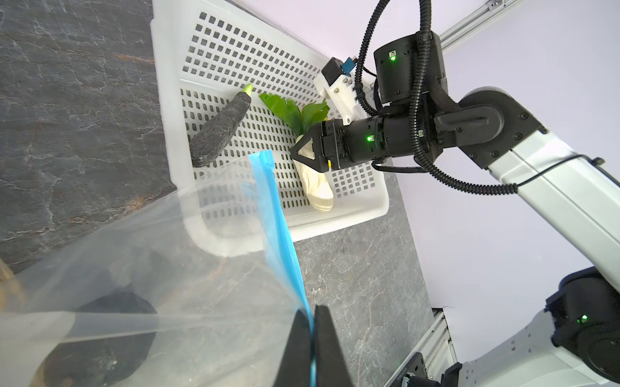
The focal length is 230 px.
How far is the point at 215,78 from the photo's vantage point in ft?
1.099

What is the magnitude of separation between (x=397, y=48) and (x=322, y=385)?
0.935 feet

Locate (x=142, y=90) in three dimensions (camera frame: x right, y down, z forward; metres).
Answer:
(-0.204, -0.117, 0.279)

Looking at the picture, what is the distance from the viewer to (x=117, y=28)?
0.276 meters

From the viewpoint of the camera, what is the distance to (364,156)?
12.64 inches

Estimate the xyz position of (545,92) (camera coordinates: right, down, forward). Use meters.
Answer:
(0.569, -0.229, 0.566)

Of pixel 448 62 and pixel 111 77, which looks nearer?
pixel 111 77

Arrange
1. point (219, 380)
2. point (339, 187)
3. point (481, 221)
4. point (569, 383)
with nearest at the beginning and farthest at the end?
point (219, 380) < point (569, 383) < point (339, 187) < point (481, 221)

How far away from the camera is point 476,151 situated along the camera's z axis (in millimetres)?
240

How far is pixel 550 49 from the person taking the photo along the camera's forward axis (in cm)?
55.6

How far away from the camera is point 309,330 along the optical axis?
8.0 cm

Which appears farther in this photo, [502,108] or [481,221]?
[481,221]

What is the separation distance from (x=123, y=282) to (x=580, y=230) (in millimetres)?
433

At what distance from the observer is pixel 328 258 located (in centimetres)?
42.9

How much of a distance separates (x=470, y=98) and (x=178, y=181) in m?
0.284

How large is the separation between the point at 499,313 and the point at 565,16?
0.697 metres

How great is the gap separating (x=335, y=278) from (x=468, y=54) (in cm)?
69.3

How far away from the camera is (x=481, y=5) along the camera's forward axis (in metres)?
0.616

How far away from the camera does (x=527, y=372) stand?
11.91 inches

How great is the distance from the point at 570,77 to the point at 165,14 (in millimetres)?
811

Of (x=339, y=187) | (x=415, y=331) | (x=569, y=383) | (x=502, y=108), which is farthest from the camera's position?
(x=415, y=331)

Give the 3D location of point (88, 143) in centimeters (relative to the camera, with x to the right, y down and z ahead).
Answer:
(-22.3, -4.7, 23.0)

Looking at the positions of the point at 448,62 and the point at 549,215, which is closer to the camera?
the point at 549,215
